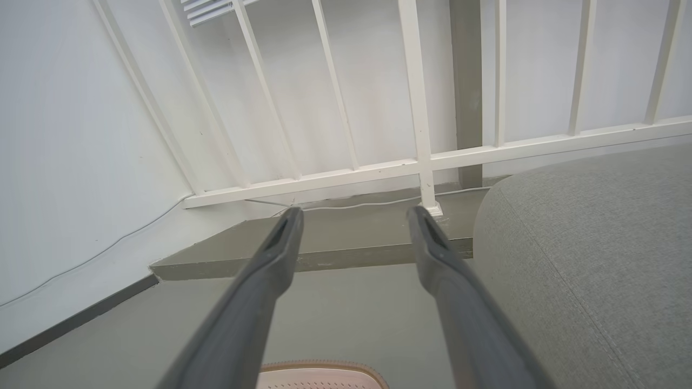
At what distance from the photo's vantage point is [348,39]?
2.742ft

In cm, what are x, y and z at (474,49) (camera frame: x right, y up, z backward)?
(36.8, 41.0, -74.6)

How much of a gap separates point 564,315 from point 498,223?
16.6cm

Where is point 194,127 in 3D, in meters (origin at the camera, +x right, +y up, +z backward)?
(-0.511, 0.224, -0.893)

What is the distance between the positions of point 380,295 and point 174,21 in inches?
35.05

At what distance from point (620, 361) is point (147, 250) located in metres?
1.164

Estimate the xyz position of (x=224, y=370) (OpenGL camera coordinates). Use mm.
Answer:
(-26, -37, -55)

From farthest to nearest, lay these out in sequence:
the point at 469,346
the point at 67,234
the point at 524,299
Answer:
the point at 67,234, the point at 524,299, the point at 469,346

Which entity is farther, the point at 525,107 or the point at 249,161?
the point at 249,161

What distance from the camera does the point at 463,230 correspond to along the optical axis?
70.7 cm

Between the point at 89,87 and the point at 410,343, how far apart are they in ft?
3.494

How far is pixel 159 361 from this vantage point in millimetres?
657

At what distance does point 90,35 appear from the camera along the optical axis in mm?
688

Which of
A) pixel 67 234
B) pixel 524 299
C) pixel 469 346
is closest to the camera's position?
pixel 469 346

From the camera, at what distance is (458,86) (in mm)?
807

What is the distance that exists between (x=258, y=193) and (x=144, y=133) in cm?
40.0

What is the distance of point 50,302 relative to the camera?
0.790 meters

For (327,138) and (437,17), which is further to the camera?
(327,138)

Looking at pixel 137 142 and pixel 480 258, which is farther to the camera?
pixel 137 142

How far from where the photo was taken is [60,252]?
776 mm

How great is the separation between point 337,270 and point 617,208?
641 millimetres

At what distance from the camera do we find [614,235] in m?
0.259

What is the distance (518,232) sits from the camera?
345 millimetres
